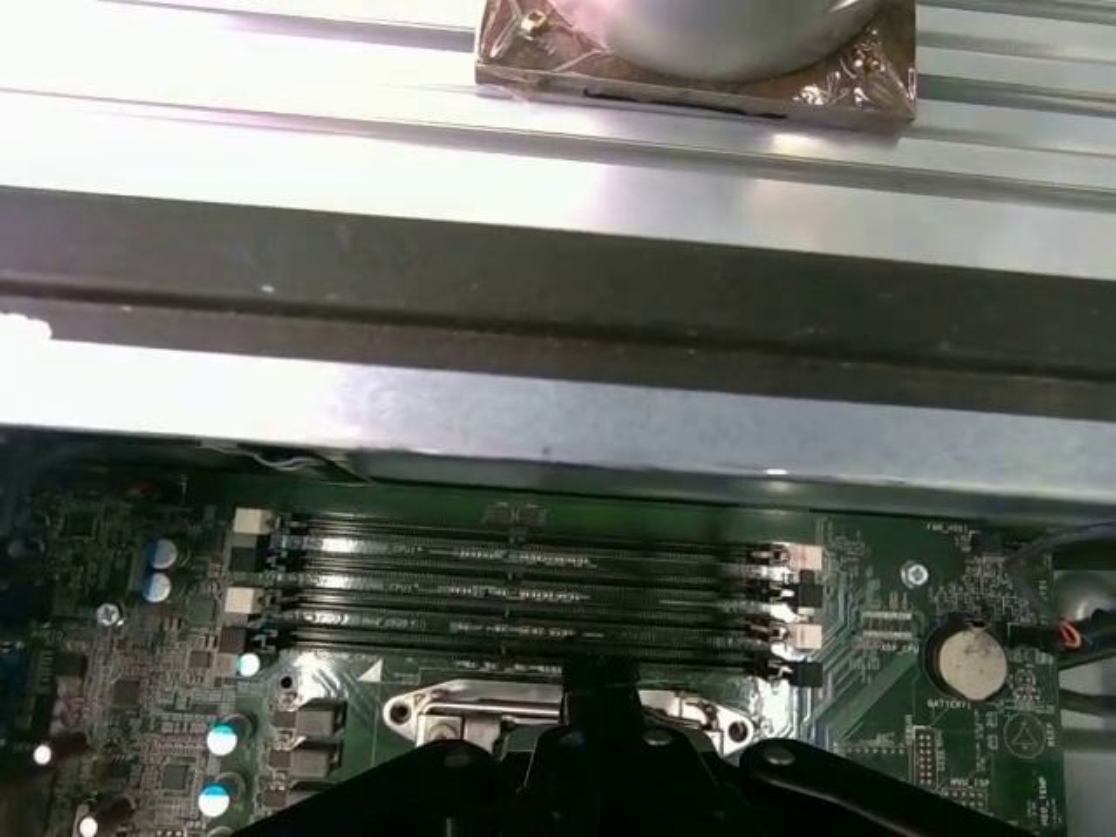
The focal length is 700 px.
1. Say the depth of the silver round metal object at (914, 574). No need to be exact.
8 inches
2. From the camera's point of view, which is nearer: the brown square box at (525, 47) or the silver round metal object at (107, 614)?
the silver round metal object
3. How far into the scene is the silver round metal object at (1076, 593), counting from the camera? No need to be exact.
9 inches
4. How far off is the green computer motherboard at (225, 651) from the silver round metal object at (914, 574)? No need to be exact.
8 inches
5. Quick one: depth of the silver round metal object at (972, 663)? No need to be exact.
8 inches
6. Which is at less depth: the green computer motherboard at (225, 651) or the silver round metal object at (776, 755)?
the silver round metal object
